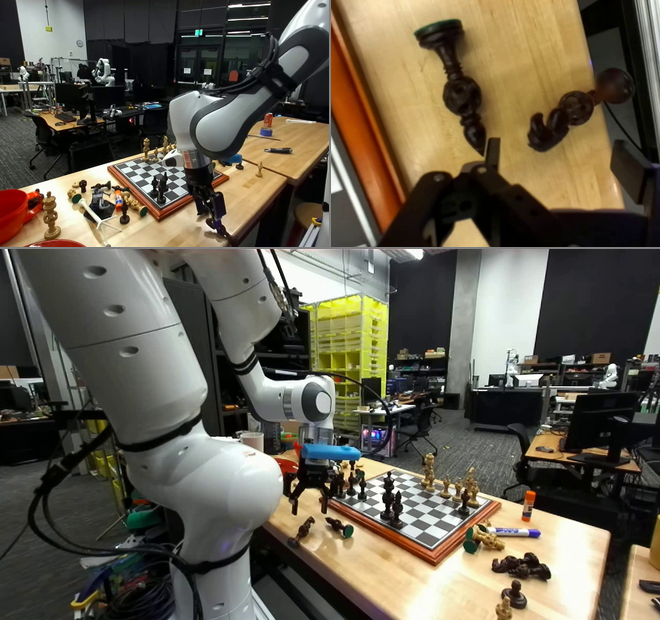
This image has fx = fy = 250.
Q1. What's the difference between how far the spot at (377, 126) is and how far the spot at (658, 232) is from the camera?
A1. 9.8 cm

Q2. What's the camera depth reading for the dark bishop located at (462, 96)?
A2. 16.3 cm

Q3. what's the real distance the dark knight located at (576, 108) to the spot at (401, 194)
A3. 13.6 cm

